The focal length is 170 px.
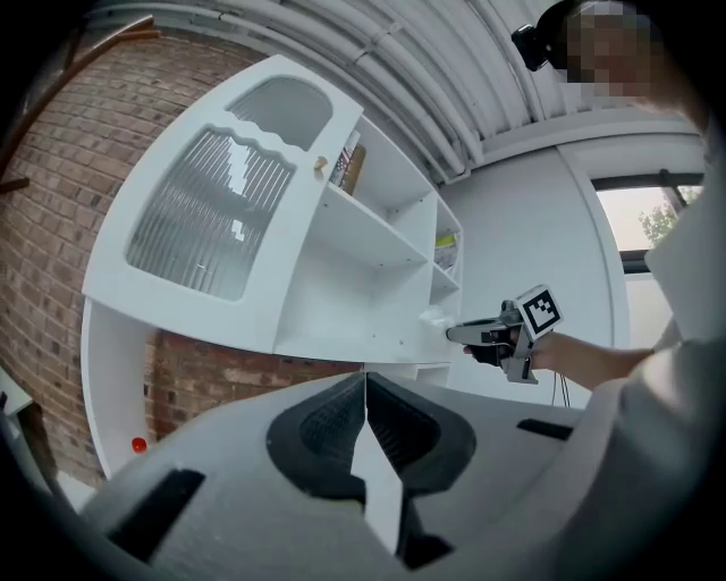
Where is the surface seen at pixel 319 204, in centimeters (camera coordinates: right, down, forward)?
(-10.2, -19.7, 36.6)

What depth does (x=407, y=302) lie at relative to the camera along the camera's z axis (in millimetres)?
551

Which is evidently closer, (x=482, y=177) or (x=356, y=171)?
(x=356, y=171)

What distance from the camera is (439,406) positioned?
0.063 meters

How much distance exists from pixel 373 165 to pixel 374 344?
657 millimetres

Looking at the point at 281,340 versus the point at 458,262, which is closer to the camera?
the point at 281,340

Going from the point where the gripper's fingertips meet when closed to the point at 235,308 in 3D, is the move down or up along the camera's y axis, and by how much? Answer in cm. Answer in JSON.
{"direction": "up", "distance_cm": 2.9}

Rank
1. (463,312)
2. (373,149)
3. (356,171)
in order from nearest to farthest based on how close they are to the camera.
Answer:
(356,171) → (373,149) → (463,312)

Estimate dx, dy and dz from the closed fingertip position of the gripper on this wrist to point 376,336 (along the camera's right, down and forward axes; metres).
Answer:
(0.038, 0.118, 0.501)

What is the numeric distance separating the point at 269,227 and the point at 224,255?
0.247 ft

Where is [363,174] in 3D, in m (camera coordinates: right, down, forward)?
(0.000, -0.450, 0.592)

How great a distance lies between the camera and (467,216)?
1.124m

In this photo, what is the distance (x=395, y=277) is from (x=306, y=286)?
1.030ft

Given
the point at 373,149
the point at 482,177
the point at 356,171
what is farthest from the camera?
the point at 482,177

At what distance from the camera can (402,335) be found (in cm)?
53.0

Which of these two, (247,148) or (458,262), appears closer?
(247,148)

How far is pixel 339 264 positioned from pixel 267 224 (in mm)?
372

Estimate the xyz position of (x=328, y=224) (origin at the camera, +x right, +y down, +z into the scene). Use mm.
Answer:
(-95, -179, 443)

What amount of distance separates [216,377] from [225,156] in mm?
564

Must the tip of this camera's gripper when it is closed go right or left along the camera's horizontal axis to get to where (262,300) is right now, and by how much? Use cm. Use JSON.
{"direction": "left", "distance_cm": 14.8}

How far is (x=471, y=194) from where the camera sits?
3.746 feet

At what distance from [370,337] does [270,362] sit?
1.187 ft

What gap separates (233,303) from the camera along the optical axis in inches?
7.63

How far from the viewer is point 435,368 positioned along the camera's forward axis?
674mm

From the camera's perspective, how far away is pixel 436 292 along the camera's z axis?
2.541 feet

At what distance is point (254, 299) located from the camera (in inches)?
8.32

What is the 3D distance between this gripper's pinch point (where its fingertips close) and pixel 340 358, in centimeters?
22.5
